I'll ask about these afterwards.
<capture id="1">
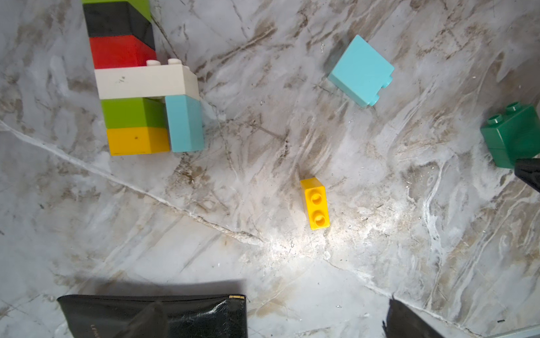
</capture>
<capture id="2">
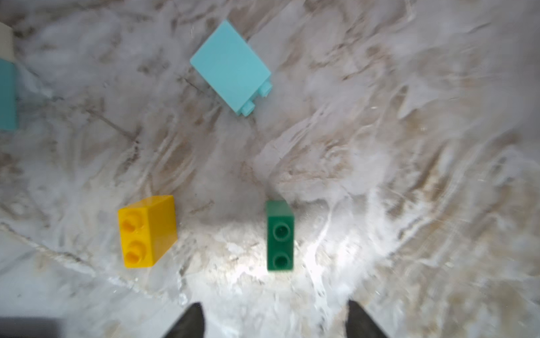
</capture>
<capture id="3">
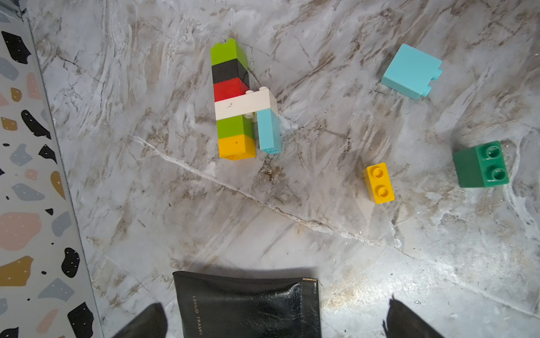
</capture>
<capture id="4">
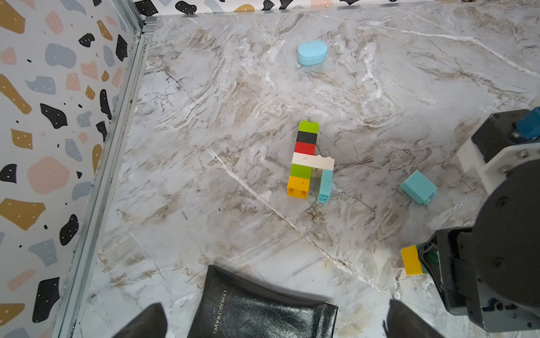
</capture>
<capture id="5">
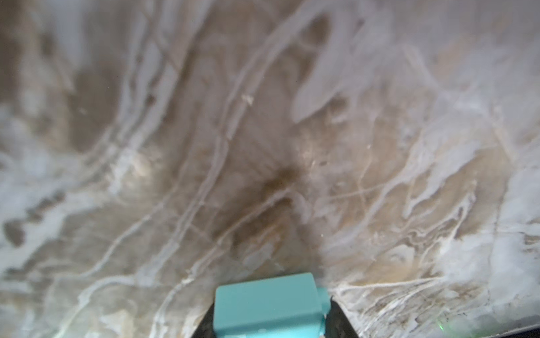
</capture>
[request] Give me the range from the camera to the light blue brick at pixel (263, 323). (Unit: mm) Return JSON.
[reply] {"result_mm": 76}
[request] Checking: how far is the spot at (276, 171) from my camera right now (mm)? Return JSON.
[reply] {"result_mm": 65}
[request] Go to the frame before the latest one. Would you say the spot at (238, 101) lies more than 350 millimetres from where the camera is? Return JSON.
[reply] {"result": true}
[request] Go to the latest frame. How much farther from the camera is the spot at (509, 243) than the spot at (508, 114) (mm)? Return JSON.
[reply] {"result_mm": 35}
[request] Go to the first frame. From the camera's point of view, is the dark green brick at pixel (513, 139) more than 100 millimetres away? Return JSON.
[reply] {"result": true}
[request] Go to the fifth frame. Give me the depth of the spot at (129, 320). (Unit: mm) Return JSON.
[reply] {"result_mm": 86}
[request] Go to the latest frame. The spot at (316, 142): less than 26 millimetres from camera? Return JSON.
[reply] {"result": false}
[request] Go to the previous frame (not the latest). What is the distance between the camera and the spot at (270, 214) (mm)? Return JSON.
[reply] {"result_mm": 347}
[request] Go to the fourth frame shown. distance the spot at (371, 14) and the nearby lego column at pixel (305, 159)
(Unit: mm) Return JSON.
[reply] {"result_mm": 406}
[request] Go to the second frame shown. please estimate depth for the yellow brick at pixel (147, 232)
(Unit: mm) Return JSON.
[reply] {"result_mm": 125}
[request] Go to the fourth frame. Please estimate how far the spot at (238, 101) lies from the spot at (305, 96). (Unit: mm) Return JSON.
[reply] {"result_mm": 129}
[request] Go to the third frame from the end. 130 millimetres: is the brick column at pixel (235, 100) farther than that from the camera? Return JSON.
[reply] {"result": true}
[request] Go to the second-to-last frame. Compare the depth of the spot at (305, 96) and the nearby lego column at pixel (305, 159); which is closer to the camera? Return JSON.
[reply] {"result": "nearby lego column at pixel (305, 159)"}
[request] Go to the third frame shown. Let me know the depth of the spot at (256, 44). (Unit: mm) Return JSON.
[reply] {"result_mm": 284}
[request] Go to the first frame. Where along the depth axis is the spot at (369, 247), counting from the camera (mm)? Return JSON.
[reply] {"result_mm": 214}
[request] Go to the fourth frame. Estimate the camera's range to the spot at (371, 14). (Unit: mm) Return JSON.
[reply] {"result_mm": 531}
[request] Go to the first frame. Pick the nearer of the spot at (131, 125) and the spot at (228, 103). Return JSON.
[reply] {"result": "spot at (131, 125)"}
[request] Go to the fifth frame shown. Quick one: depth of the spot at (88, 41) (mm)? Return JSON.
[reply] {"result_mm": 46}
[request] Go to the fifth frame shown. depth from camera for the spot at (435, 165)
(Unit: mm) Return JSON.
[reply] {"result_mm": 73}
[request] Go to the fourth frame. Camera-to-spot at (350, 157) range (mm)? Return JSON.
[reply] {"result_mm": 381}
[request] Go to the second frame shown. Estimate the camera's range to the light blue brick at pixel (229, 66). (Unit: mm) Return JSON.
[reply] {"result_mm": 145}
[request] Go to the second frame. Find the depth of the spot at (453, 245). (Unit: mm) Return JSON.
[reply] {"result_mm": 176}
